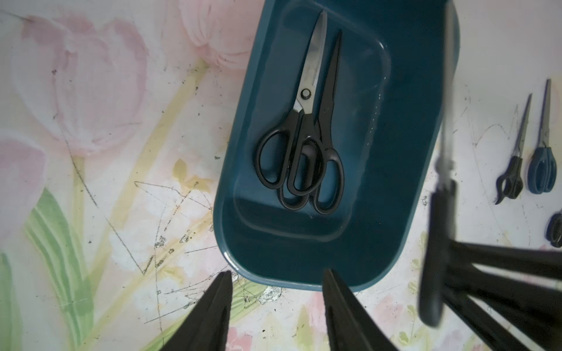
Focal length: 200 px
can u tell if the storage box located at (x=395, y=182) is left or right of gripper
Tell me briefly.
Answer:
Right for the storage box located at (x=395, y=182).
What distance is the storage box located at (x=395, y=182) from the camera at, in cm? Tell me briefly.
Answer:
It's roughly 19.6 centimeters from the lens.
